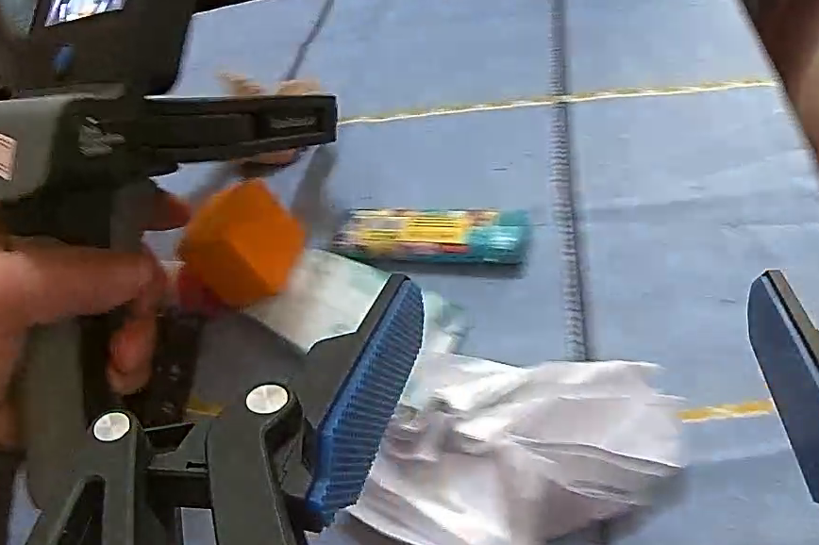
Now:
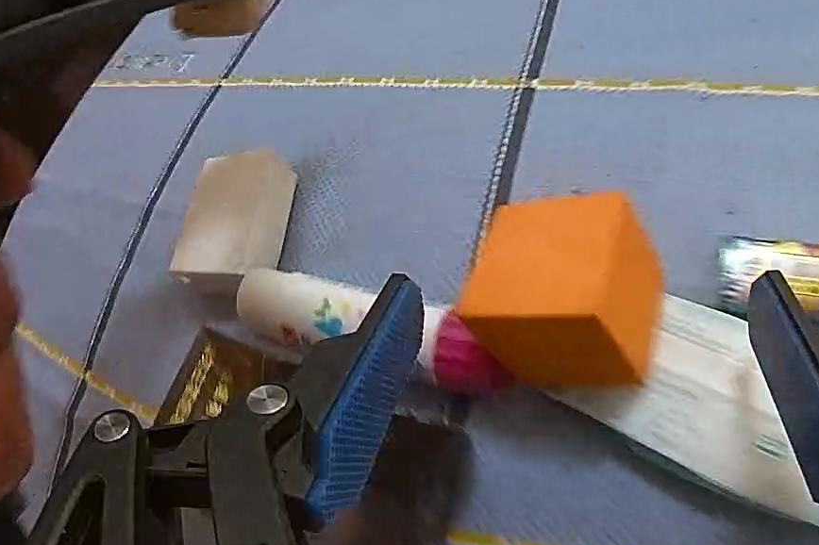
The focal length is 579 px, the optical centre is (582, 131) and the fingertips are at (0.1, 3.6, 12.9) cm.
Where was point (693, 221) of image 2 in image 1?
[340, 204]
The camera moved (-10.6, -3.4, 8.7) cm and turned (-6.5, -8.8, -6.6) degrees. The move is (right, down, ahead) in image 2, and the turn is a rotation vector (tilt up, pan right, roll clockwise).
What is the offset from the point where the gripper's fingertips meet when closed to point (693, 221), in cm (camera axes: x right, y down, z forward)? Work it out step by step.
In image 1: (340, 204)
Lens distortion: too large to triangulate
Depth by eye ≈ 17.6 cm
Right of the camera = (x − centre x) × depth ÷ focal length = (693 − 582) × 17.6 ÷ 579 = 3.4 cm
Down from the camera = (y − centre y) × depth ÷ focal length = (221 − 131) × 17.6 ÷ 579 = 2.7 cm
Offset = (right, down, depth) − fingertips = (3.4, 2.7, 17.6) − (0.1, 3.6, 12.9) = (3.3, -0.9, 4.7) cm
Between the fingers? no
